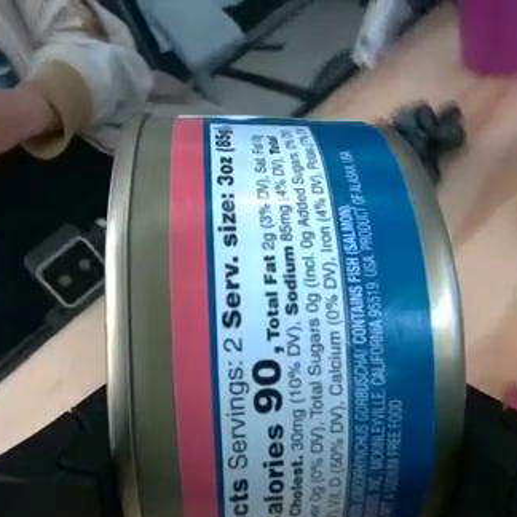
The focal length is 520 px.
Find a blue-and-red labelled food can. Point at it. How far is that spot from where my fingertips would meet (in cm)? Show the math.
Where the fingertips would meet: at (282, 371), depth ≈ 10.9 cm
Blue-and-red labelled food can: at (286, 383), depth ≈ 6.4 cm
Forward = object depth − fingertip depth = 6.4 − 10.9 = -4.5 cm
Right of the fingertips ≈ -0.4 cm
Down from the fingertips ≈ -0.6 cm
Straight-line distance = √(forward² + right² + down²) = √((-4.5)² + (-0.4)² + (-0.6)²) = 4.6 cm
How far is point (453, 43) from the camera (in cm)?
44.5
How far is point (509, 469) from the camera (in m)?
0.061
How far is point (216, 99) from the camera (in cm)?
91.5
